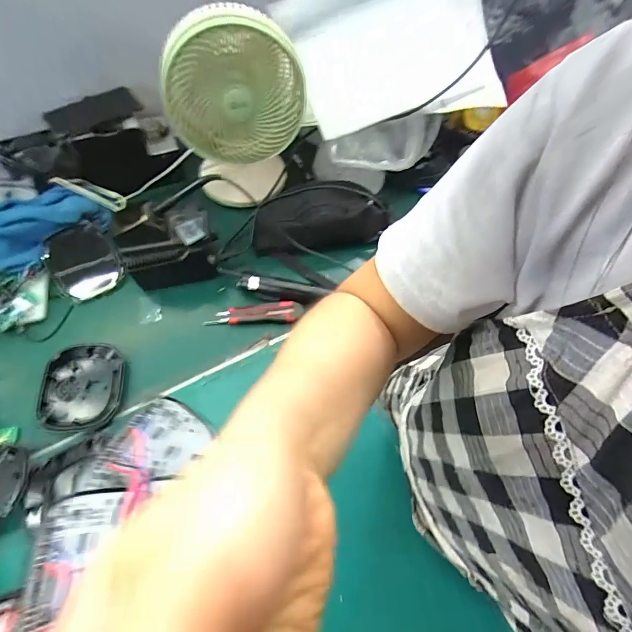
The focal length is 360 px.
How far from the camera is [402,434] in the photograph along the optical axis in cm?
47.3

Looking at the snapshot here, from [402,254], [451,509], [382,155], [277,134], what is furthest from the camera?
[382,155]

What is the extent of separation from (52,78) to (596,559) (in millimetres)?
1156

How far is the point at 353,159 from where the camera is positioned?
703 millimetres

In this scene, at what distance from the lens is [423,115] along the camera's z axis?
71.8 cm

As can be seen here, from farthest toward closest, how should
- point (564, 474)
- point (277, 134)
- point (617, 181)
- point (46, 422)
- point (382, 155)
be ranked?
point (382, 155) > point (277, 134) > point (46, 422) > point (564, 474) > point (617, 181)

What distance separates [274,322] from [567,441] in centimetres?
51.1

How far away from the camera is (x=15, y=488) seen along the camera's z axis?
50.7 cm

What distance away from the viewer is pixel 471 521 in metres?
0.331

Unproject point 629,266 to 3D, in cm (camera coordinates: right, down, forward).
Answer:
(15.4, -2.4, 17.6)

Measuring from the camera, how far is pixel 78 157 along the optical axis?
28.76 inches

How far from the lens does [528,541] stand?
0.832 ft

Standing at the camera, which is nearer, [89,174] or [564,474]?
[564,474]

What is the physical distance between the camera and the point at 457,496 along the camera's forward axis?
0.337m

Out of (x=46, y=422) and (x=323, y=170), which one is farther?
(x=323, y=170)

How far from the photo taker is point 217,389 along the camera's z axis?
0.602 m

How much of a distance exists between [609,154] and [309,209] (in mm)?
570

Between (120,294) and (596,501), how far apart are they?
2.343ft

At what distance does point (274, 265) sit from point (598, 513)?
586 millimetres

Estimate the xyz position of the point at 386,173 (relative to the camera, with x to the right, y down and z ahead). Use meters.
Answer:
(0.148, -0.298, 0.753)

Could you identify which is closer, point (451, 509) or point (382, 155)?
point (451, 509)

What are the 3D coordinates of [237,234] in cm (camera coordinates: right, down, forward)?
(-16.6, -17.2, 76.1)

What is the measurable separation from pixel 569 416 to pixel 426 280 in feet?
0.378
